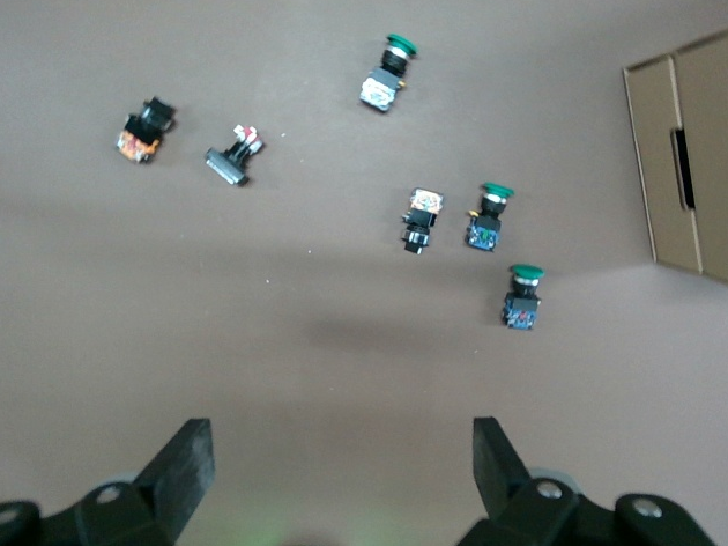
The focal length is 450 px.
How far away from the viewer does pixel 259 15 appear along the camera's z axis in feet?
1.685

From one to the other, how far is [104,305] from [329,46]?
1.439ft

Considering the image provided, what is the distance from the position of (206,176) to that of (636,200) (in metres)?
0.536

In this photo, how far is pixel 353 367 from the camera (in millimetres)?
605

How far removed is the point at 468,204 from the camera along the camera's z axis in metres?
0.556

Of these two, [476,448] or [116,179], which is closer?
[476,448]

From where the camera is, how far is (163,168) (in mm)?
552

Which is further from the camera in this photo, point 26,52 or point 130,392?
point 130,392

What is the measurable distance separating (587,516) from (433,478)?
593 mm

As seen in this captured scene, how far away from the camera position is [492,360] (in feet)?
1.967

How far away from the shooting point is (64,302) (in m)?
0.592

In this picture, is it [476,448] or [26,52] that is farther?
[26,52]

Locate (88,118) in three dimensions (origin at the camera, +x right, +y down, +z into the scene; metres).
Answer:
(-0.334, -0.187, 0.541)

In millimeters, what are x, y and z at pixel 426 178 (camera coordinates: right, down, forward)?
(78, -116, 550)

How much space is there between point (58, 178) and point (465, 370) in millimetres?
578

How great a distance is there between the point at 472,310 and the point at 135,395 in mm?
475

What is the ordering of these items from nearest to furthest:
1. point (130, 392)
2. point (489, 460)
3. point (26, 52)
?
point (489, 460) < point (26, 52) < point (130, 392)

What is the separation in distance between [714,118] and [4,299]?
2.769 ft

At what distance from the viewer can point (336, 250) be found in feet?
1.872

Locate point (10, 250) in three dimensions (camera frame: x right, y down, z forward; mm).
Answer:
(-457, -29, 578)

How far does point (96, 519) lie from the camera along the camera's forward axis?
0.328 ft

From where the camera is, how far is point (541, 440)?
62.4 cm

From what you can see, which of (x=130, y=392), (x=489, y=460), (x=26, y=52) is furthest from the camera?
(x=130, y=392)
